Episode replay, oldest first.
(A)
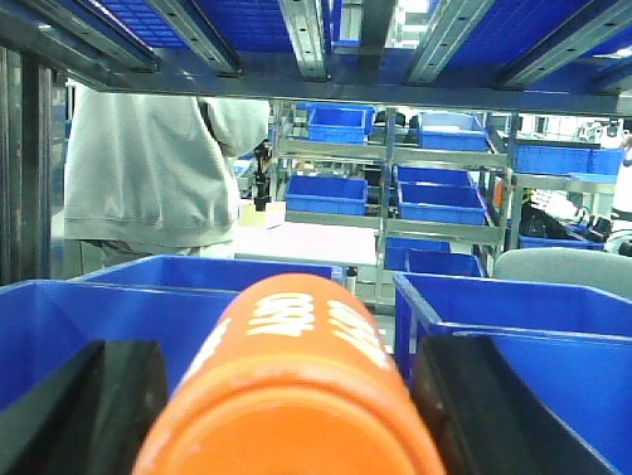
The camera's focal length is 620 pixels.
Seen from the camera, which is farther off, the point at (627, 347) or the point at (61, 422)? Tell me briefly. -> the point at (627, 347)
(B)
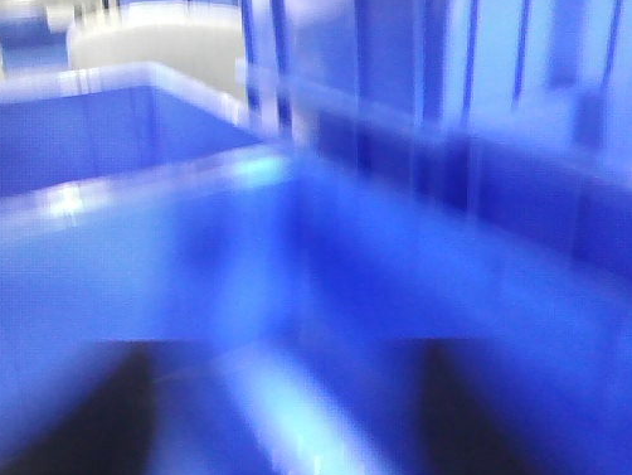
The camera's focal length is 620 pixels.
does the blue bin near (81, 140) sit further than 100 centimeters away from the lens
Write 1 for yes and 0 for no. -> 0
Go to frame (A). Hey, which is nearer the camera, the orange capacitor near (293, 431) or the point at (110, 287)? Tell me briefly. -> I'd say the orange capacitor near (293, 431).
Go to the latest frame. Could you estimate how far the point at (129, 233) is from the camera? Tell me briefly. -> It's roughly 42.2 centimeters from the lens.
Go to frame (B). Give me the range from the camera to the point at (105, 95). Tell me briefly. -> Approximately 79.6 centimeters.
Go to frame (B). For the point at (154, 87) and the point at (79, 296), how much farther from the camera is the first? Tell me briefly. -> Estimated 37.7 centimeters.
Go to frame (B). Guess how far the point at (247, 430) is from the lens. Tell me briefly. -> Its depth is about 44.1 centimeters.
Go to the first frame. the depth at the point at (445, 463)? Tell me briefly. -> It's 9.4 centimeters away.
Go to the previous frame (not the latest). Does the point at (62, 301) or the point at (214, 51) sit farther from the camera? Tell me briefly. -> I'd go with the point at (214, 51).
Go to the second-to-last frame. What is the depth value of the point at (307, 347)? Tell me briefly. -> Around 10.4 centimeters.
